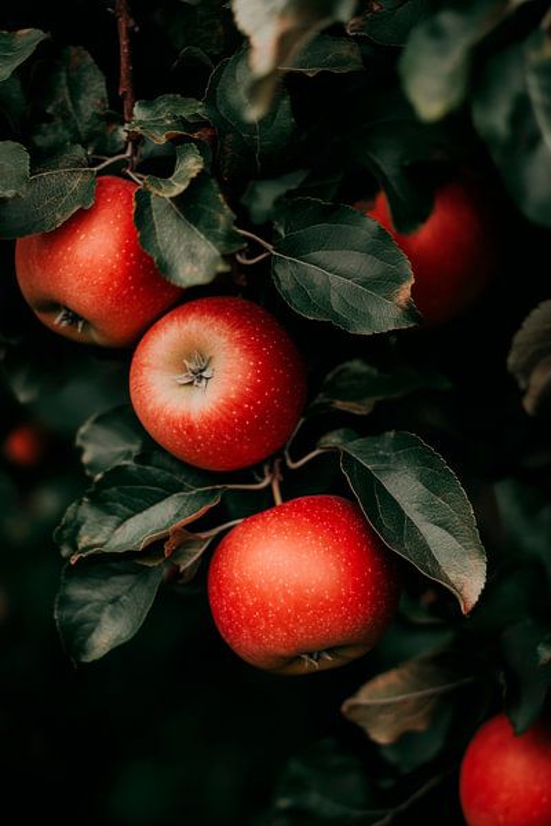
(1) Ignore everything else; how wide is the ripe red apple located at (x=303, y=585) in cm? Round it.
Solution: ~7 centimeters
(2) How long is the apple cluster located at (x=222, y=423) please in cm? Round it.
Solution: ~20 centimeters
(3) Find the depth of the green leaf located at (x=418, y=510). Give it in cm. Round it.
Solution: ~52 centimeters
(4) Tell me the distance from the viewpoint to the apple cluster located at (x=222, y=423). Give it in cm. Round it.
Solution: ~54 centimeters
